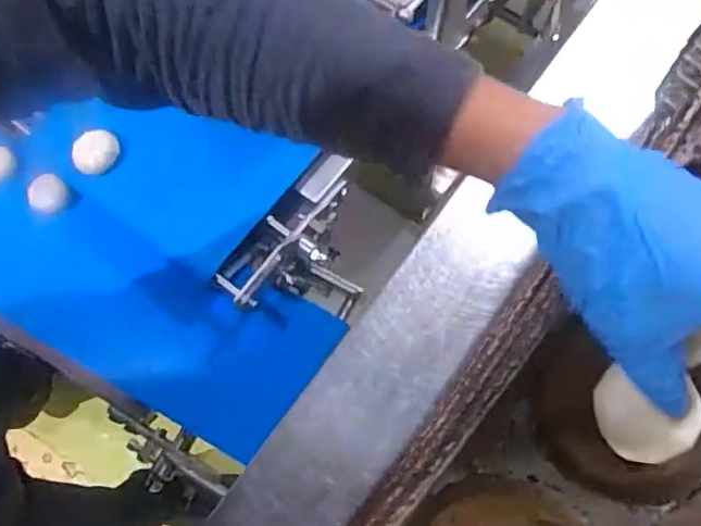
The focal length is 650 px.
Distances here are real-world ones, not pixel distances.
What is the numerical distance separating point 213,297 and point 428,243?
0.951 ft

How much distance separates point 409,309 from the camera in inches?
24.46

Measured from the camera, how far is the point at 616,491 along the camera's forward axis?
345 mm

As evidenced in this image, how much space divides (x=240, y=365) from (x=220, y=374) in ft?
0.085

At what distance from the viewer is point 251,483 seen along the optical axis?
1.911 feet

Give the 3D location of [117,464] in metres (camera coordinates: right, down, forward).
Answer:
(-0.497, 0.431, 1.367)

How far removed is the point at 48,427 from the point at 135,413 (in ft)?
2.525

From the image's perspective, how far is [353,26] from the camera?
269 millimetres

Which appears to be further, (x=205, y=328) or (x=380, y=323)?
(x=205, y=328)

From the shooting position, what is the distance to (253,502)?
1.877ft

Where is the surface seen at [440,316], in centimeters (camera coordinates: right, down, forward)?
(8.6, 5.1, 62.1)

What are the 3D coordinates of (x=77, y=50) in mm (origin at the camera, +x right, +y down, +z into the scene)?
(-123, -96, 287)

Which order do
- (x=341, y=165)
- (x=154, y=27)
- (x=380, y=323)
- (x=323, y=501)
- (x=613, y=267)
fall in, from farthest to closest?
(x=341, y=165)
(x=380, y=323)
(x=323, y=501)
(x=154, y=27)
(x=613, y=267)

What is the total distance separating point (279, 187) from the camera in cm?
79.0

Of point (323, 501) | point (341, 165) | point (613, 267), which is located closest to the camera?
point (613, 267)

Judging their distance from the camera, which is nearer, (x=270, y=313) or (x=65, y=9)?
(x=65, y=9)

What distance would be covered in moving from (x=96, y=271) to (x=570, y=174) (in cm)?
69.1

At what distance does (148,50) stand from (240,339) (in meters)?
0.513

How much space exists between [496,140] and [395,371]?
0.358m

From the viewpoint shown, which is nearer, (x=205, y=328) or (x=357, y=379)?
(x=357, y=379)

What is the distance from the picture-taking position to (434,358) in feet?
1.976

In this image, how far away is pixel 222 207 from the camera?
812mm

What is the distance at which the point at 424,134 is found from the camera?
0.274 m
